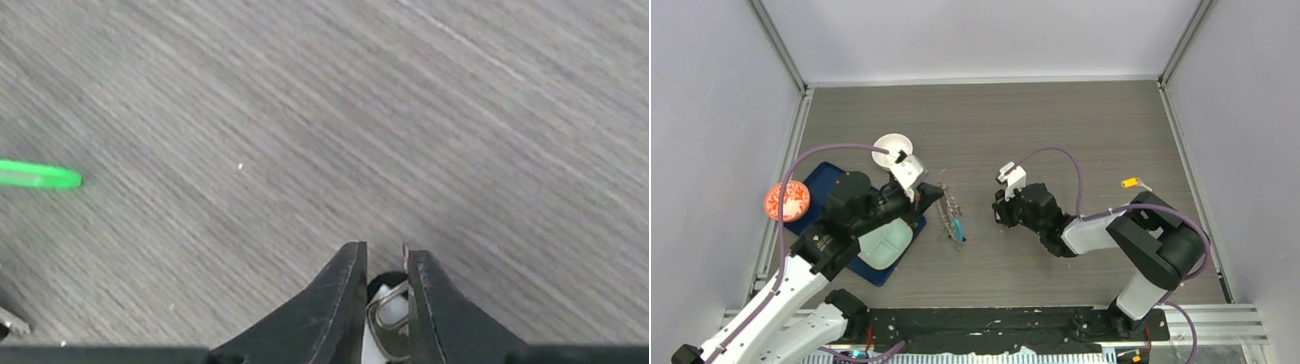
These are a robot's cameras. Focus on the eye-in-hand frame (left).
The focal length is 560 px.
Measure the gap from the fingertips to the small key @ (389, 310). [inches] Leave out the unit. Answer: 1.0
